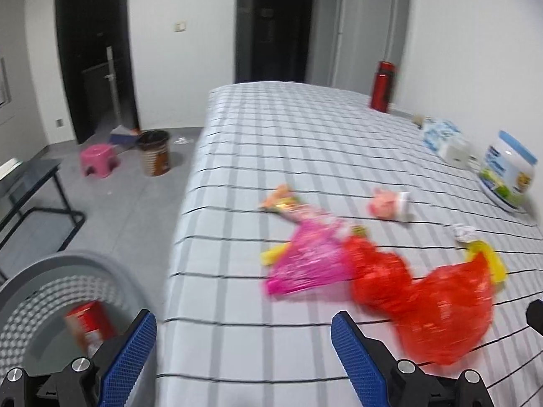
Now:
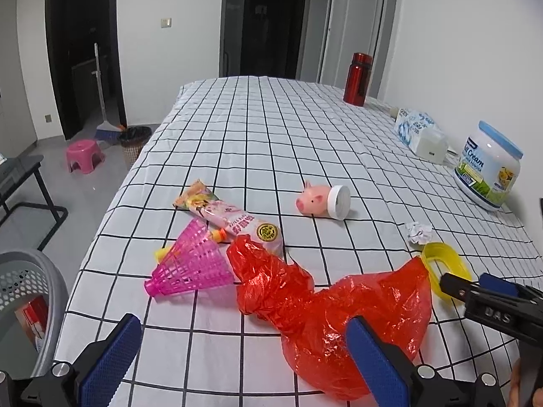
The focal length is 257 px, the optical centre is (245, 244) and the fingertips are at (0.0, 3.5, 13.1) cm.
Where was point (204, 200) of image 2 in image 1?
[292, 203]
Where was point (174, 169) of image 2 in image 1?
[245, 172]
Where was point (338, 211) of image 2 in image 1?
[403, 214]
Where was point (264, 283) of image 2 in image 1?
[382, 276]
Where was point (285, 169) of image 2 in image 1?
[345, 175]
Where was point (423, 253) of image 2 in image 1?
[470, 250]
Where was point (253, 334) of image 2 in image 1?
[368, 322]
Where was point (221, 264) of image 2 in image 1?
[340, 262]
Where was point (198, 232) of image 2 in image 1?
[316, 233]
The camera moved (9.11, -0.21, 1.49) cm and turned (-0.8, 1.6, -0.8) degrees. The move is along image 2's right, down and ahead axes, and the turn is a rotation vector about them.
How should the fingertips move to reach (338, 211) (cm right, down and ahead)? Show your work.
In image 1: (403, 214)
Lens distortion: too large to triangulate
Estimated depth ≈ 27.0 cm
Right of the camera ≈ 10.4 cm
Down from the camera ≈ -3.7 cm
From the fingertips = (right, down, depth) - fingertips = (10.4, -3.7, 27.0) - (0.0, 3.5, 13.1) = (10.4, -7.2, 13.9) cm
Between the fingers? no
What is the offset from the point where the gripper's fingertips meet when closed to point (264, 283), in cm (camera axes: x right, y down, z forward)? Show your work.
In image 1: (382, 276)
Lens distortion: too large to triangulate
Estimated depth ≈ 16.9 cm
Right of the camera = (x - centre x) × depth / focal length = (264 - 245) × 16.9 / 257 = 1.2 cm
Down from the camera = (y - centre y) × depth / focal length = (283 - 244) × 16.9 / 257 = 2.6 cm
From the fingertips = (right, down, depth) - fingertips = (1.2, 2.6, 16.9) - (0.0, 3.5, 13.1) = (1.2, -0.9, 3.8) cm
Between the fingers? no
